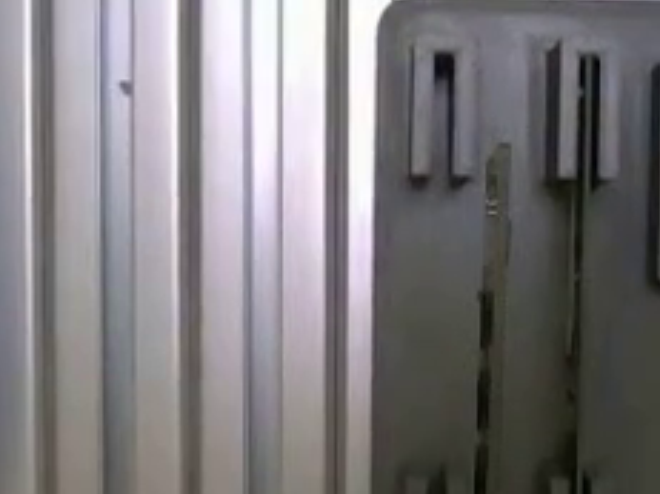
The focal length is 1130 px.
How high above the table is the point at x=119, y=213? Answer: approximately 0.0 centimeters
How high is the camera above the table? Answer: approximately 30.8 centimeters
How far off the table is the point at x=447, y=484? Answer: approximately 2.6 centimeters
